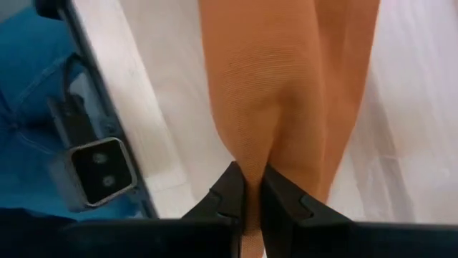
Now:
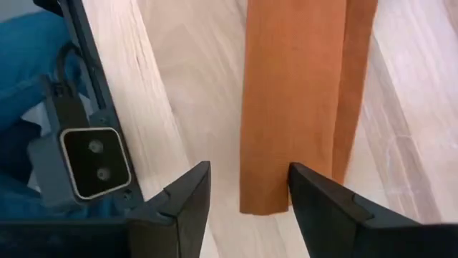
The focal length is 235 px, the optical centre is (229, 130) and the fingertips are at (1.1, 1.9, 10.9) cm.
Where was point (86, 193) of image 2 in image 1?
[93, 200]
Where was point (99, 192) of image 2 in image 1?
[105, 197]
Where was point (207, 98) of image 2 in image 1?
[192, 108]
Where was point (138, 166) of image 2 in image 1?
[141, 165]
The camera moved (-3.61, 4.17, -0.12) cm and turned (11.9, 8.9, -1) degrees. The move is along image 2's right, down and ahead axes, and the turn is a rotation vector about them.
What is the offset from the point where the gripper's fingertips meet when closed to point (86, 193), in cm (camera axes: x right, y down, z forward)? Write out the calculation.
Same point in image 1: (93, 200)
Lens distortion: small
Without the rotation = (93, 200) rotated by (-11.9, -8.9, 1) degrees = (20, 267)
Parallax in y = 267 - 193 = 74 px
Pixels from centre = 267 - 130 = 137 px
Depth = (focal length * move down - pixels from centre * move ahead) / parallax = (235 * 4.17 - 137 * (-0.12)) / 74 = (979.95 - (-16.44)) / 74 = 996.39 / 74 = 13.5 cm
Right of the camera = (x - centre x) * depth / focal length = (86 - 229) * 13.5 / 235 = -8.2 cm
Down from the camera = (y - centre y) * depth / focal length = (193 - 130) * 13.5 / 235 = 3.6 cm
From the fingertips = (right, down, depth) - fingertips = (-8.2, 3.6, 13.5) - (1.1, 1.9, 10.9) = (-9.3, 1.7, 2.6) cm
If I closed now, would that point be between the fingertips? no
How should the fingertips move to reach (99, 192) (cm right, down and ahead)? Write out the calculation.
Same point in image 1: (105, 197)
Lens distortion: small
Without the rotation = (105, 197) rotated by (-11.9, -8.9, 1) degrees = (37, 262)
Parallax in y = 262 - 192 = 70 px
Pixels from centre = 262 - 130 = 132 px
Depth = (focal length * move down - pixels from centre * move ahead) / parallax = (235 * 4.17 - 132 * (-0.12)) / 70 = (979.95 - (-15.84)) / 70 = 995.79 / 70 = 14.2 cm
Right of the camera ≈ -8.0 cm
Down from the camera ≈ 3.8 cm
From the fingertips = (right, down, depth) - fingertips = (-8.0, 3.8, 14.2) - (1.1, 1.9, 10.9) = (-9.1, 1.9, 3.3) cm
If I closed now, would that point be between the fingertips? no
